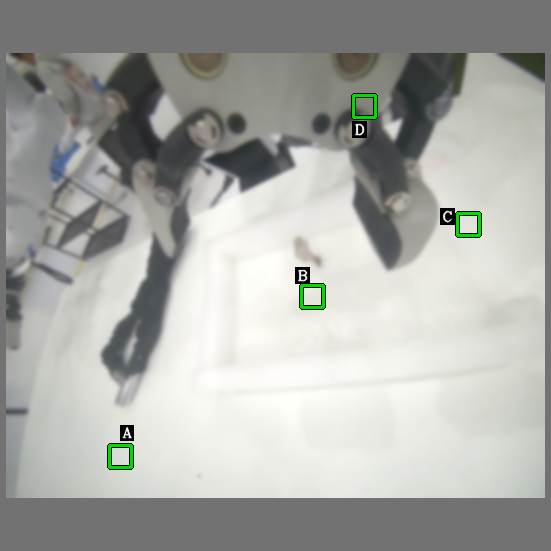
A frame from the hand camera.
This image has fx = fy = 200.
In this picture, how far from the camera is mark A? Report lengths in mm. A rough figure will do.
From where the picture was taken, mark A is about 228 mm away.
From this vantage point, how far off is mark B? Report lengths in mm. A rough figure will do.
In this image, the depth of mark B is roughly 192 mm.
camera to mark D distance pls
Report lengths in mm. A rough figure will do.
From the lens, mark D is about 54 mm away.
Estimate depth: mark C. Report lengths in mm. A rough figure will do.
The estimated depth of mark C from the camera is 159 mm.
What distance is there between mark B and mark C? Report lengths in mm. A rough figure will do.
Mark B and mark C sit about 145 mm from each other.
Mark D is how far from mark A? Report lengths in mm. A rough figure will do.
The distance from mark A to mark D is 405 mm.
